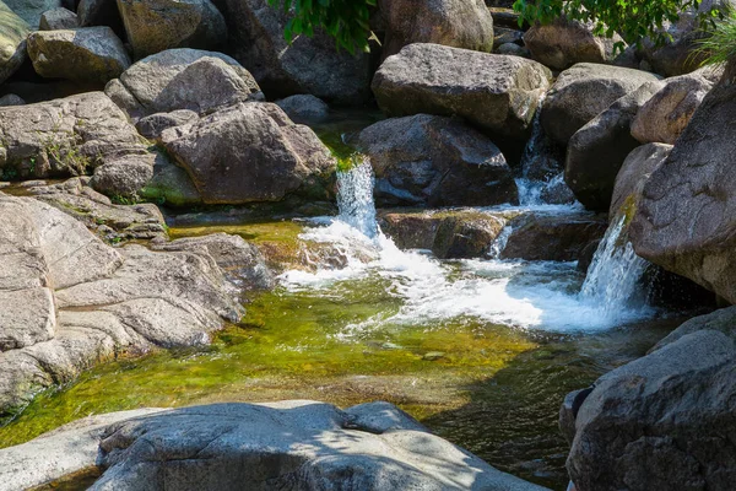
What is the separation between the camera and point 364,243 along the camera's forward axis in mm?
12422

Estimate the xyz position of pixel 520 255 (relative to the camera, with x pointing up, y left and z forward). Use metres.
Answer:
(-0.15, -2.14, 11.84)

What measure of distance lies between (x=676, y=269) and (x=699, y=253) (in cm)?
53

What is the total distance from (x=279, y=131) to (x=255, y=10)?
6649 millimetres

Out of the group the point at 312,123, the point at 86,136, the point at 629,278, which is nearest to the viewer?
the point at 629,278

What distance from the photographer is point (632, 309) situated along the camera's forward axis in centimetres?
934

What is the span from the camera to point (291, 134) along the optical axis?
14.1m

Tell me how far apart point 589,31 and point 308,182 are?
7155mm

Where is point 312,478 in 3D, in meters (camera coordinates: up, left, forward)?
(-1.09, 0.26, 3.95)

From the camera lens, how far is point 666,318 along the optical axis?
895cm

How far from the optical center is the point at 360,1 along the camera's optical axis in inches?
145

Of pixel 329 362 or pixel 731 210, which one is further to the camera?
pixel 329 362

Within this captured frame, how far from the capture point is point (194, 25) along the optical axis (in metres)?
18.5

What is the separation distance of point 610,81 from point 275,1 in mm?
10648

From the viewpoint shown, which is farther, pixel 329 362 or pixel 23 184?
pixel 23 184

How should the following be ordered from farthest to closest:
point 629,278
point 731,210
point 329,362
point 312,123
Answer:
point 312,123, point 629,278, point 329,362, point 731,210

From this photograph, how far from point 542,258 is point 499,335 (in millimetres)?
3470

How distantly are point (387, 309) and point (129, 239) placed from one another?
382 cm

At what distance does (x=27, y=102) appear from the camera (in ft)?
60.0

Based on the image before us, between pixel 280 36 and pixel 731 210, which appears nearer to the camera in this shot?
pixel 731 210

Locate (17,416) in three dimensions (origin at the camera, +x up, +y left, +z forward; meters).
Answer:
(-1.36, 2.79, 6.74)

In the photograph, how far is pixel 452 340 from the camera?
837 cm

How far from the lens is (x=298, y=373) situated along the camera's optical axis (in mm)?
7363
